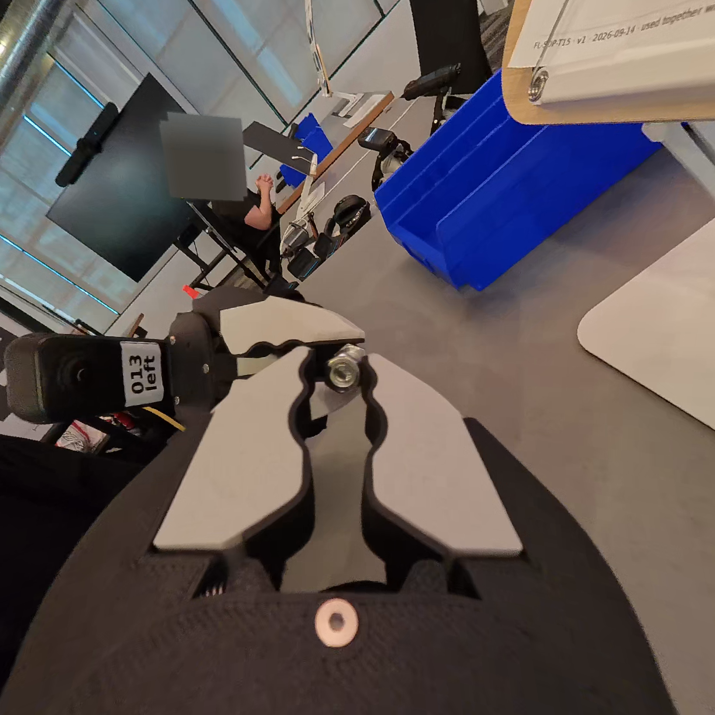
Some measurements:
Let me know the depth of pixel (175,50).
388.9cm.

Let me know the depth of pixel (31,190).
411.0cm.

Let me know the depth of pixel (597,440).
23.8cm.

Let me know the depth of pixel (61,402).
16.4cm.

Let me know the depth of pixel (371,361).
12.0cm.

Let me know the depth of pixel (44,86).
369.5cm.

